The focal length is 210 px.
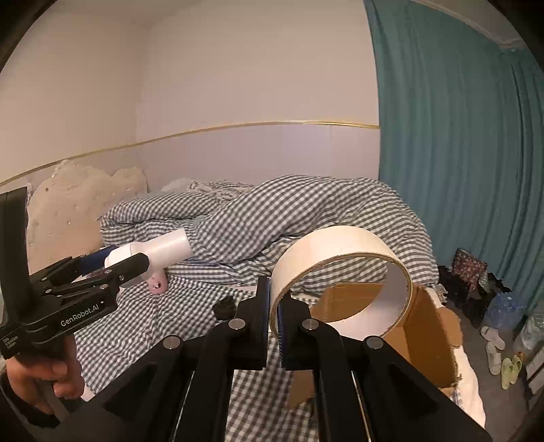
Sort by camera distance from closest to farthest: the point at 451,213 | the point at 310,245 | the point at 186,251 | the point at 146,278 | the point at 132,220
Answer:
the point at 310,245 → the point at 146,278 → the point at 186,251 → the point at 132,220 → the point at 451,213

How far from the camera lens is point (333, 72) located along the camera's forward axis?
41.46 inches

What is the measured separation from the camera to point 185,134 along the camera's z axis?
4.789 feet

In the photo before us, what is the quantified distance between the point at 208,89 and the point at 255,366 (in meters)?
1.711

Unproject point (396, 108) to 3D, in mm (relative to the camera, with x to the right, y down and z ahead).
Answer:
(841, -805, 1065)

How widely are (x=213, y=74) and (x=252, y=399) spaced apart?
1.799m

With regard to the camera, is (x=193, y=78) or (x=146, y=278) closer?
(x=146, y=278)

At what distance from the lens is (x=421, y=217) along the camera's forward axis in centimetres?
132.5

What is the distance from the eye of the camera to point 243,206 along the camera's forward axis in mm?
613

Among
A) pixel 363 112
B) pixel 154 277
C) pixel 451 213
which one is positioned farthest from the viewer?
pixel 451 213

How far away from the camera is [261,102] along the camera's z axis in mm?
1250

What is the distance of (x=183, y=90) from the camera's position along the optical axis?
1.322m

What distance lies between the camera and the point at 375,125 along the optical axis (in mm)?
1130

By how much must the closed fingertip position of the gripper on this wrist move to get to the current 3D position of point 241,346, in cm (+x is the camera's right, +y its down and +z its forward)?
(-1.2, 0.7, -6.1)

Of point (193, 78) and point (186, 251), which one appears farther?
point (193, 78)

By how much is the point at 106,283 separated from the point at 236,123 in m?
1.466

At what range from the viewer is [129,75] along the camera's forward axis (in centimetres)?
128.1

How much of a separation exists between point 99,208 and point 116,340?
1.255m

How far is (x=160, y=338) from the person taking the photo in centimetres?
45.8

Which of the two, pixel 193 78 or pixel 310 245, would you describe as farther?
pixel 193 78

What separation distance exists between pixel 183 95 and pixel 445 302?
8.498 feet

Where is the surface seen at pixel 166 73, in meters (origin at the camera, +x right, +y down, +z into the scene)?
(-0.908, -1.333, 1.273)

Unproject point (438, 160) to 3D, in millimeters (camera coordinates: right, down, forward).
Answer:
(1217, -492, 1119)

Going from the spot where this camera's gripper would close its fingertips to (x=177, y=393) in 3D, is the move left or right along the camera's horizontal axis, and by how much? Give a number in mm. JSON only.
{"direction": "left", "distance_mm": 33}

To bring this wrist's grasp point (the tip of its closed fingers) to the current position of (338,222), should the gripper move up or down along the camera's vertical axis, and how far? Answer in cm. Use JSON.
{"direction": "up", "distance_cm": 5.4}

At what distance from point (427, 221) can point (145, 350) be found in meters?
1.851

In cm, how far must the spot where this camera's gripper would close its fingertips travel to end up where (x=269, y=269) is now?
52.3
